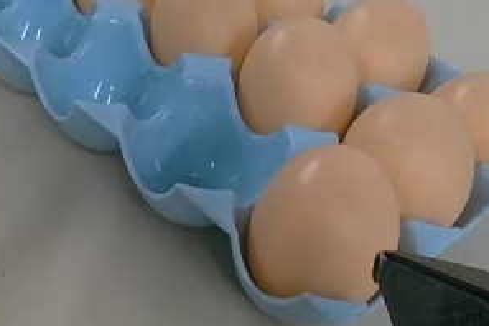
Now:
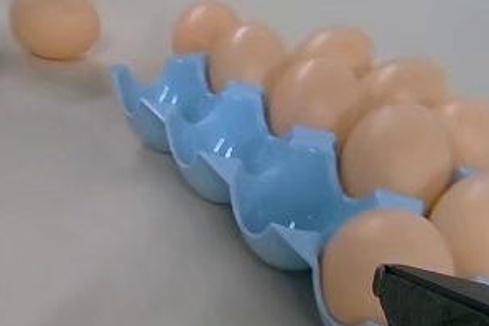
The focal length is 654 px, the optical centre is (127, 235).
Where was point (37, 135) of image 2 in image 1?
out of view
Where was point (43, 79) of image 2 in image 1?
out of view
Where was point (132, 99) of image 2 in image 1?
out of view
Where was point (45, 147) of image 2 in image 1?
out of view
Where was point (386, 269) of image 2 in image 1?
on the gripper
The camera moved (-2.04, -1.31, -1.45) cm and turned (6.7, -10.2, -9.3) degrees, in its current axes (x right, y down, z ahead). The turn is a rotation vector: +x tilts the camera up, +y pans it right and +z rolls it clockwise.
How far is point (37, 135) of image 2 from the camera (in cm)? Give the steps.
Match in image 1: out of view, so can't triangulate
Depth by eye ≈ 31.6 cm
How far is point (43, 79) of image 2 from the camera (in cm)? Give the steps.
Match in image 1: out of view, so can't triangulate
Depth by eye ≈ 36.4 cm
